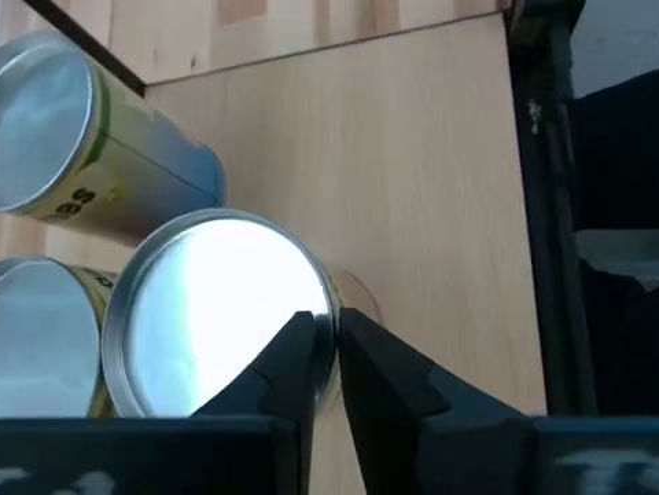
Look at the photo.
in gripper frame, up/down to the can @ <73, 158> in centimetres?
up: 3.5 cm
fingertips to the can @ <73, 158>, forward component along the gripper's axis only in centimetres?
4.8 cm
how far left-right is the can @ <73, 158> relative to the hand
Measure in centimetres.
left: 7.8 cm
